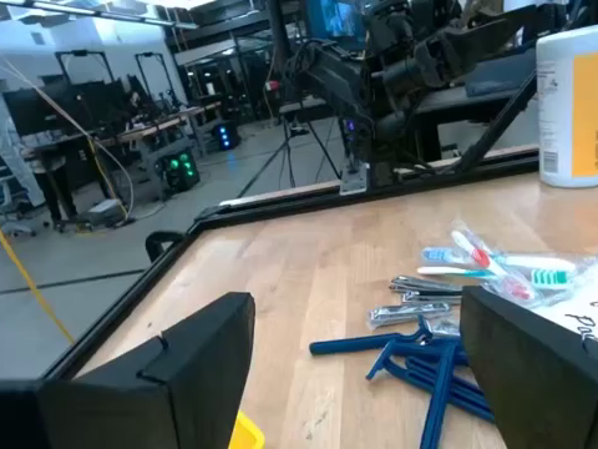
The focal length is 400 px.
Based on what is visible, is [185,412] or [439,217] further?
[439,217]

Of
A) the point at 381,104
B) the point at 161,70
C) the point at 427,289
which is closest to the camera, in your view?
the point at 427,289

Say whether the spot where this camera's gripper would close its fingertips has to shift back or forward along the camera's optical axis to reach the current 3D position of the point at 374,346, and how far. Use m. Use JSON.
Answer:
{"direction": "forward", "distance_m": 0.256}

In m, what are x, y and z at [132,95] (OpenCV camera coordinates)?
(-2.051, -1.596, 5.093)

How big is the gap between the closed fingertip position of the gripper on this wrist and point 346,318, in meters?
0.32

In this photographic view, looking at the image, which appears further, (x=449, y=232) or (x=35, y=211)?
(x=35, y=211)

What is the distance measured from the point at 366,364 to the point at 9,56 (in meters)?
6.29

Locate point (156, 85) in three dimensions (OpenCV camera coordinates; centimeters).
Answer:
(-194.3, -190.0, 561.7)

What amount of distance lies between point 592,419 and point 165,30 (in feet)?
21.21

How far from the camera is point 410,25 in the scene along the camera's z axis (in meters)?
0.56

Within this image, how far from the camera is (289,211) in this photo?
0.76m

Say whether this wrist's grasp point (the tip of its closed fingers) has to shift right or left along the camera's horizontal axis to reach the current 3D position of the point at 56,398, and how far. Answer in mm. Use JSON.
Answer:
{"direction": "left", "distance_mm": 38}

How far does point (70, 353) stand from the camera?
456 millimetres

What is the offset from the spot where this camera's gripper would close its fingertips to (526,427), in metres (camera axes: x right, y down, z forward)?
(0.029, 0.019, -0.033)

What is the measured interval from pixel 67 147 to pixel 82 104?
0.49 meters

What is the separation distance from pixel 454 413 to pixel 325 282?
23.8 cm

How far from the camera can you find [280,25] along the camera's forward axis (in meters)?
1.26

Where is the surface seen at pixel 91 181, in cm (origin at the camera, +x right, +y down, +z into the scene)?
(-232.3, -48.2, 463.4)

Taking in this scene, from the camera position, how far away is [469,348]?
0.321ft

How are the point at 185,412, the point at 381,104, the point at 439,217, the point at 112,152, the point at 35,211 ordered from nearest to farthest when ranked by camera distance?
1. the point at 185,412
2. the point at 439,217
3. the point at 381,104
4. the point at 112,152
5. the point at 35,211

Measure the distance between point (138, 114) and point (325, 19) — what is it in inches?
174.00

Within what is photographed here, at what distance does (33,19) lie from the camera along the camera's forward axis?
5097mm

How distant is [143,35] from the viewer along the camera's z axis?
5.53 meters

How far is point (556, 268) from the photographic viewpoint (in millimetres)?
365

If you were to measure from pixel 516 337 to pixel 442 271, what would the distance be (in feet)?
1.19

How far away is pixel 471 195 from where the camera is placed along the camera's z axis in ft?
2.07
